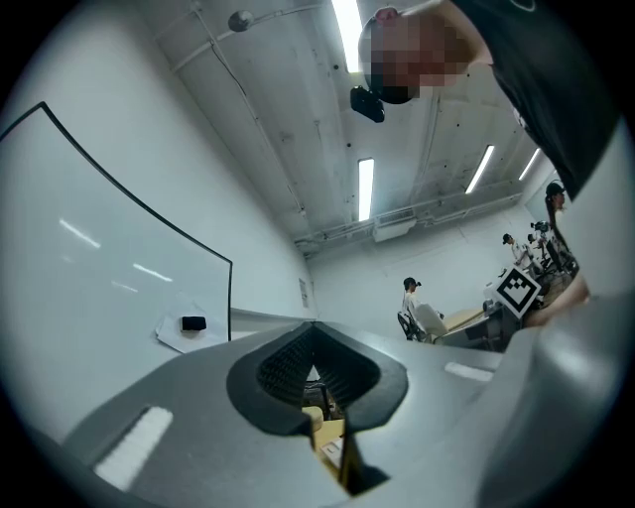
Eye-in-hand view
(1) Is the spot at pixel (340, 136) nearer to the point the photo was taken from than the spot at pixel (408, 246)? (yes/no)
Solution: yes
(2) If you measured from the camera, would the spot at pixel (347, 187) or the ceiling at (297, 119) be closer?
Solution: the ceiling at (297, 119)
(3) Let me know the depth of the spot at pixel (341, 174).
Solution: ~2.33 m
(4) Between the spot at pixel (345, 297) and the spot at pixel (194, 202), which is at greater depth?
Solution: the spot at pixel (345, 297)
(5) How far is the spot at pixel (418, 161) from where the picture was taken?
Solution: ~2.37 m
